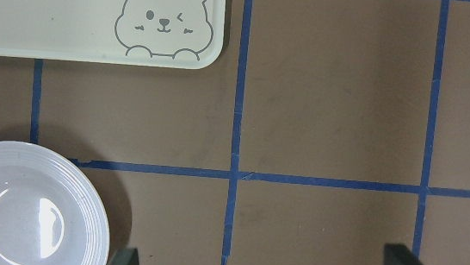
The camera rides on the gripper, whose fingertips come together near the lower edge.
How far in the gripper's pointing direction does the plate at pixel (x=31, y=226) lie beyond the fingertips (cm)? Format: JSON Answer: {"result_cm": 31.5}
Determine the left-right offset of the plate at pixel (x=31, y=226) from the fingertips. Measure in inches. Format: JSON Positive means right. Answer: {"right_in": -10.0}
